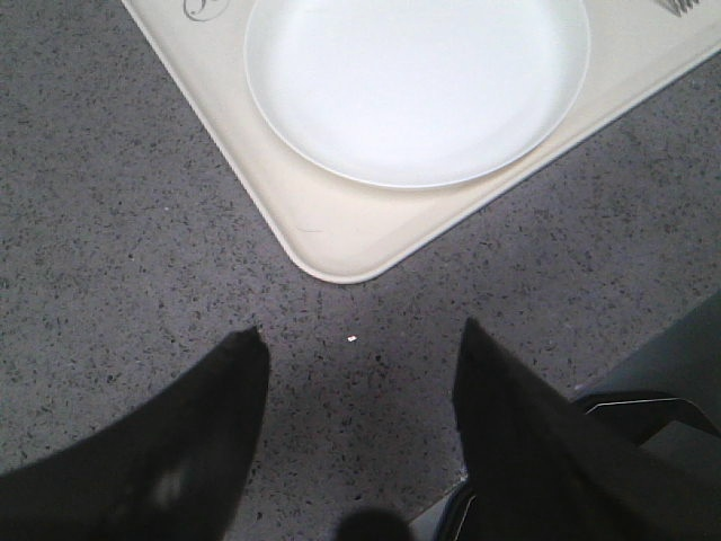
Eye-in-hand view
(1) I want to know how far the point at (118, 301) is from the camera. Reply in plain English.
Solution: It's roughly 0.28 m from the lens.
(2) I need to know which is nearer the camera, the tray at (338, 241) or the point at (229, 77). Reply in plain English.
Solution: The tray at (338, 241) sits closer.
(3) Given the point at (325, 422) and the point at (232, 63), return the one farther from the camera. Reply in plain English.
Solution: I'd go with the point at (232, 63).
(4) how far away is the point at (533, 255) from the camera in this shot
Reply in plain English.
Solution: The point at (533, 255) sits about 0.27 m away.
(5) Say the depth of the point at (273, 420). Reply in plain English.
Solution: About 0.25 m.
(6) What depth would a depth sensor at the camera report for the point at (372, 396)? Reply in plain English.
Solution: It's roughly 0.25 m from the lens.
(7) The point at (229, 77) is how far from the tray at (338, 241)? Reply in plain English.
Solution: Straight line: 0.12 m.
